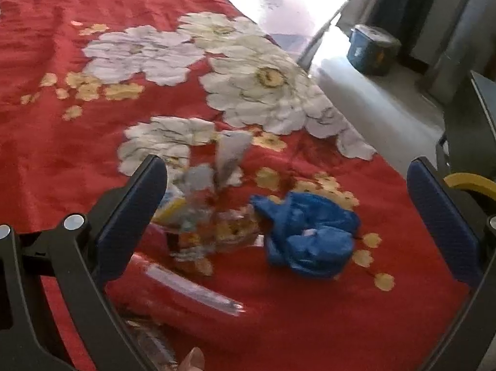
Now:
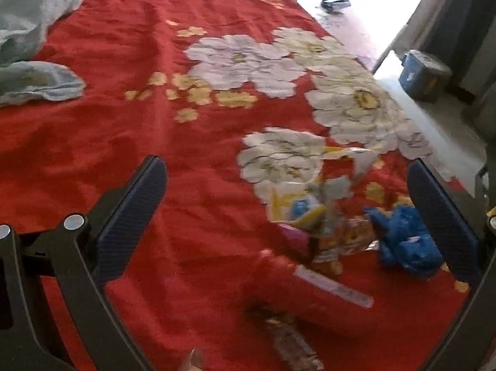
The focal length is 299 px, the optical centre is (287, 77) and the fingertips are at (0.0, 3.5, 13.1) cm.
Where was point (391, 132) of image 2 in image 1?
[297, 110]
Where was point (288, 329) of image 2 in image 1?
[150, 333]
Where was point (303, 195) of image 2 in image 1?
[170, 187]
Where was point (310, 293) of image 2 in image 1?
[163, 295]
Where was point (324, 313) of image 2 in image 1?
[181, 319]
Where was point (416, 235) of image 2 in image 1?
[312, 228]
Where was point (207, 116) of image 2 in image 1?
[92, 111]
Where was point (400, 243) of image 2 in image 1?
[289, 238]
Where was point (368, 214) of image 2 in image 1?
[253, 204]
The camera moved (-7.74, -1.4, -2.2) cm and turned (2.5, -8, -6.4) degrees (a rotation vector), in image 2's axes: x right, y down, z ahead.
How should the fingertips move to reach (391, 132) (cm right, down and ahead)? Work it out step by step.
Match in image 1: (297, 110)
Lens distortion: too large to triangulate
Estimated depth ≈ 35.8 cm
Right of the camera ≈ 13.2 cm
Down from the camera ≈ 7.0 cm
Offset = (right, down, depth) − fingertips = (13.2, 7.0, 35.8) − (0.0, 3.5, 13.1) = (13.2, 3.5, 22.7) cm
Is that point where the fingertips would close? no
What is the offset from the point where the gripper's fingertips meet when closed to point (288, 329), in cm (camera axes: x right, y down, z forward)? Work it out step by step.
Match in image 1: (150, 333)
Lens distortion: too large to triangulate
Estimated depth ≈ 13.3 cm
Right of the camera ≈ 0.0 cm
Down from the camera ≈ 15.3 cm
Offset = (right, down, depth) − fingertips = (0.0, 15.3, 13.3) − (0.0, 3.5, 13.1) = (0.0, 11.8, 0.2) cm
Is that point where the fingertips would close? no
